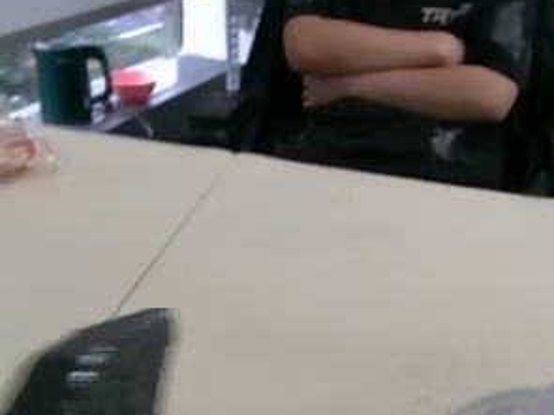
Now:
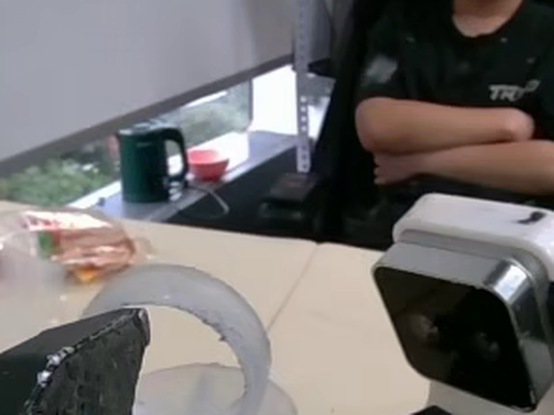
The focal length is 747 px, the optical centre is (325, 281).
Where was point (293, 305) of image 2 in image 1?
[205, 214]
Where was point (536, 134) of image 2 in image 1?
[466, 59]
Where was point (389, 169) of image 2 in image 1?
[317, 92]
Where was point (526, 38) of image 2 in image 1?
out of view
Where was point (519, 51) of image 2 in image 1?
out of view
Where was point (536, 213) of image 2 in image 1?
moved
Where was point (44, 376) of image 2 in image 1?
on the gripper
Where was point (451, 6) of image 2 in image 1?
out of view
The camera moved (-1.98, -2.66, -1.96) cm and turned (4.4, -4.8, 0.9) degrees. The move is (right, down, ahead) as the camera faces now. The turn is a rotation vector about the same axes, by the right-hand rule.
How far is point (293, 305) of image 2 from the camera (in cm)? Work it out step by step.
Match in image 1: (205, 214)
Lens distortion: small
Corrected for the turn = (205, 214) rotated by (-4.4, 4.8, -0.9) degrees = (268, 273)
Parallax in y = 273 - 305 = -32 px
Pixels from centre = 273 - 281 = -8 px
Depth = (focal length × move down - pixels from centre × move ahead) / parallax = (747 × (-2.66) - (-8) × (-1.96)) / (-32) = (-1987.02 - 15.68) / (-32) = -2002.7 / (-32) = 62.6 cm
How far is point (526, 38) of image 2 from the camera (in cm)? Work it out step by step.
Match in image 1: out of view, so can't triangulate
Estimated depth ≈ 114.0 cm
